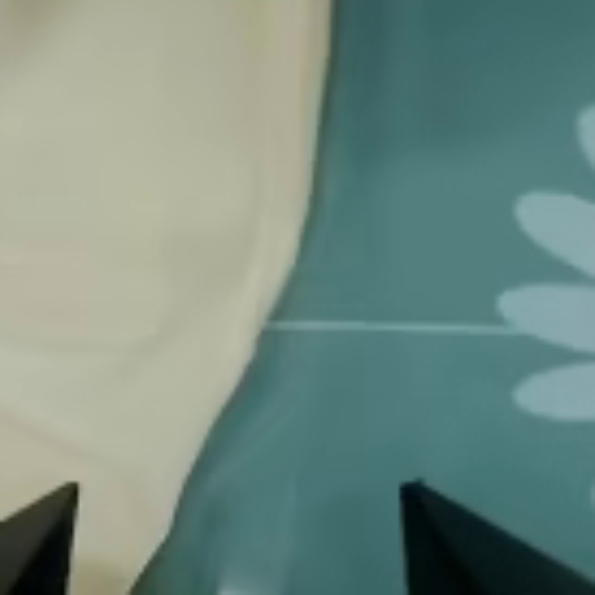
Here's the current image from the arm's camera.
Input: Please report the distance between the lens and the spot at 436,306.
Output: 225 millimeters
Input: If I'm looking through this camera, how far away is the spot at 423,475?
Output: 253 millimeters
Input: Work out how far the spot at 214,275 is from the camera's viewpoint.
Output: 243 millimeters
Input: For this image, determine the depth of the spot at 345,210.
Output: 221 millimeters
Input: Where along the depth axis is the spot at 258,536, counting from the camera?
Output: 289 millimeters
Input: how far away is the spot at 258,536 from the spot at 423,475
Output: 61 millimeters
